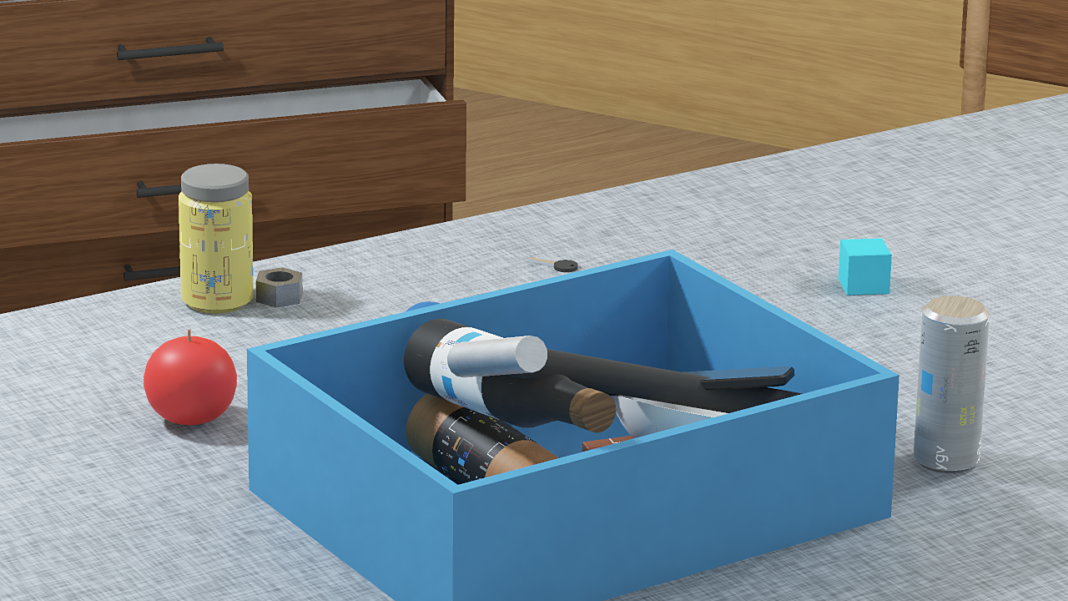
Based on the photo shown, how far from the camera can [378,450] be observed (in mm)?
2665

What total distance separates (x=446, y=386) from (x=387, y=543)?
0.175 meters

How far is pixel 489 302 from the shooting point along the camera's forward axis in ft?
9.571

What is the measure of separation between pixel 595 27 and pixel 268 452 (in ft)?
10.886

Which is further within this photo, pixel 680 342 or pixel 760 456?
pixel 680 342

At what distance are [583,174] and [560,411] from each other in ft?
10.389

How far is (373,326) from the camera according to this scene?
9.388 ft

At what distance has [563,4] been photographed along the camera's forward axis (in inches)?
239.58

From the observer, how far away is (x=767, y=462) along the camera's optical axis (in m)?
2.741

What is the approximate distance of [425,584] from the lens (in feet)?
8.680

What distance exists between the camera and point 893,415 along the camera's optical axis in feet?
9.177

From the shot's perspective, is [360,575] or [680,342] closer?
[360,575]

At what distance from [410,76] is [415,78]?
7.8 cm

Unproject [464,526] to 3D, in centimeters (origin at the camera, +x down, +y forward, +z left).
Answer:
(16.0, 259.9, 4.9)

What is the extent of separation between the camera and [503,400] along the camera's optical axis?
2.744 metres

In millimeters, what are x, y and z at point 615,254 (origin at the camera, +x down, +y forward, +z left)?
(-42, 3328, -74)

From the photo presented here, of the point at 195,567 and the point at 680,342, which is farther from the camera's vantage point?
the point at 680,342
